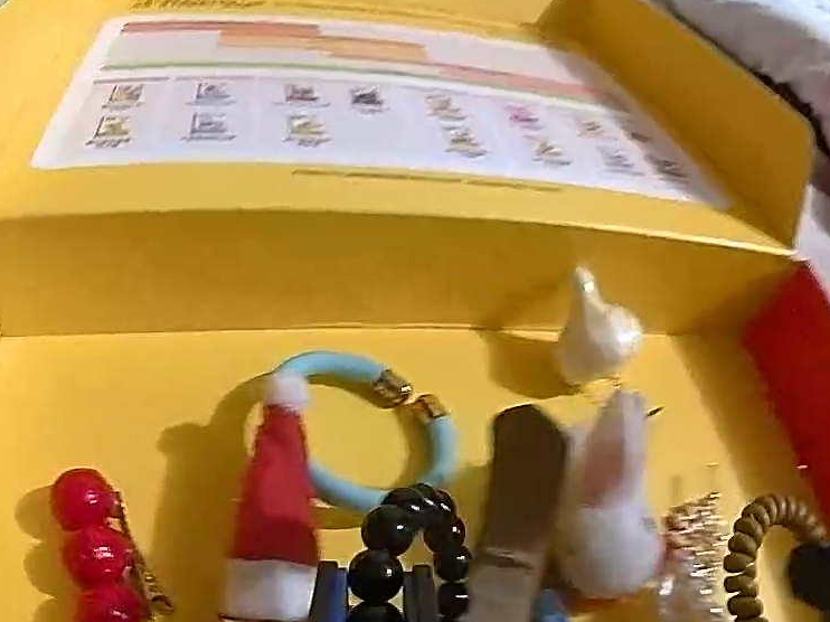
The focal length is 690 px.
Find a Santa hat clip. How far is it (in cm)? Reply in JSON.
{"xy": [271, 568], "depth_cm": 16.9}
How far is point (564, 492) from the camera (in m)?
0.181
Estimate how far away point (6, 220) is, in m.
0.191
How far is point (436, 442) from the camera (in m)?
0.219
